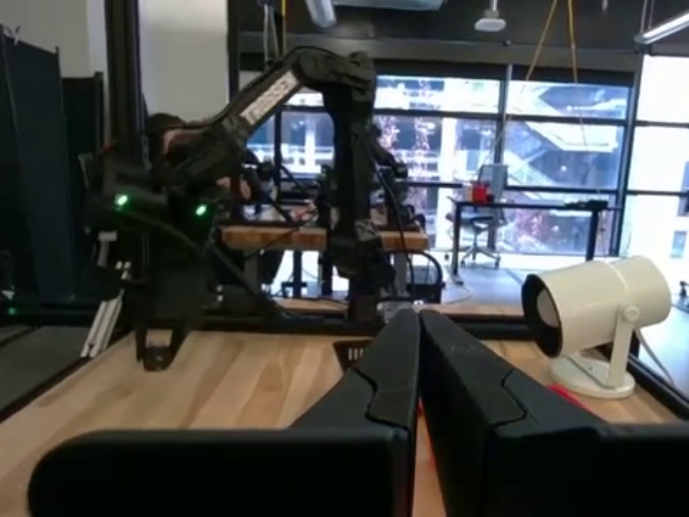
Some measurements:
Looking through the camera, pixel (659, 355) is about 253 cm away.
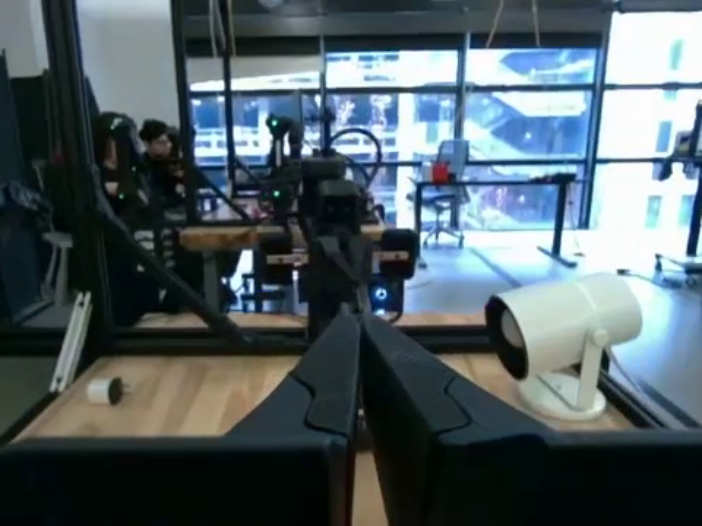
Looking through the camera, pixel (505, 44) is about 407 cm away.
